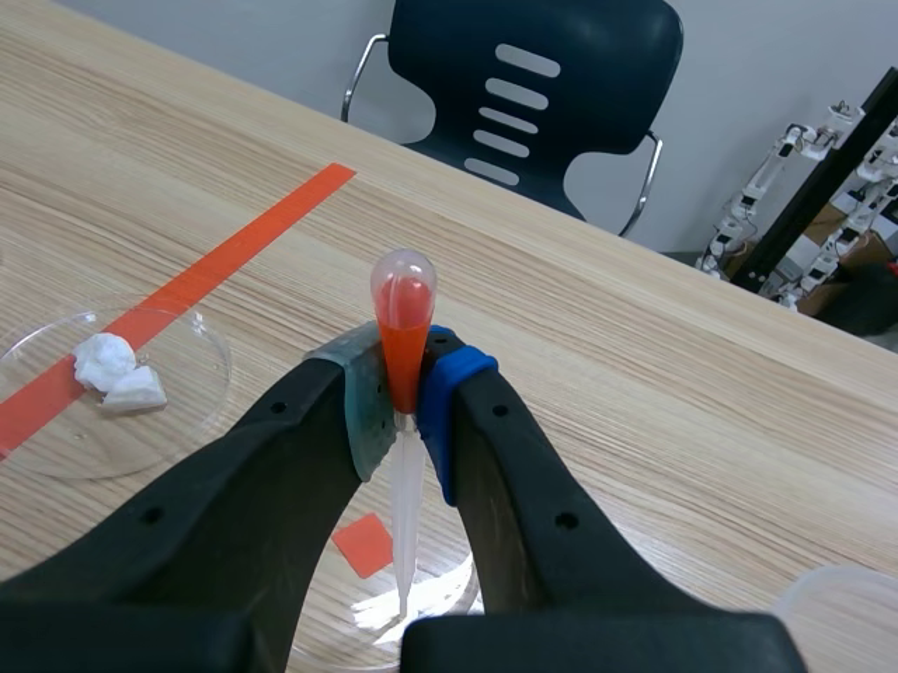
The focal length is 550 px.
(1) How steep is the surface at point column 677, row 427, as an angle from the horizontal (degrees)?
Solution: 0
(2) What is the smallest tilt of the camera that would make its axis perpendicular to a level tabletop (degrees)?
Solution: 46
